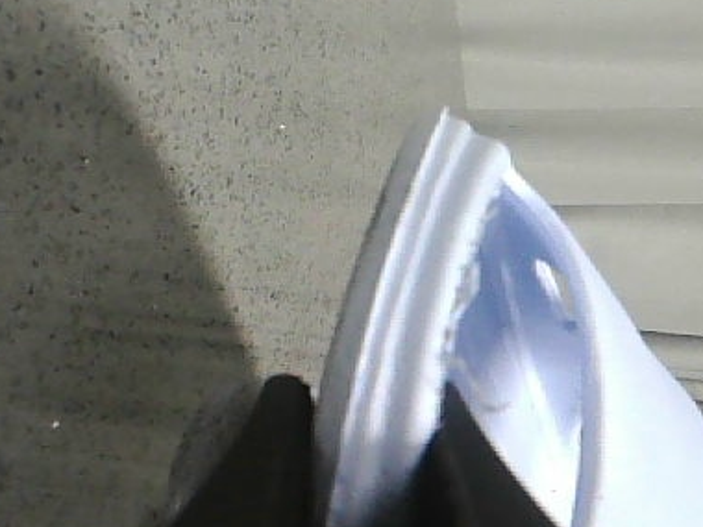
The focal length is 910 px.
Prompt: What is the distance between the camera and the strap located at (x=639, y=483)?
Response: 14.3cm

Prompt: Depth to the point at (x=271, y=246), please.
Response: 34.6cm

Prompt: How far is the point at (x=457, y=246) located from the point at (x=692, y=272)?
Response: 85.0cm

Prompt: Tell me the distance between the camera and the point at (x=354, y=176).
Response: 44.4cm

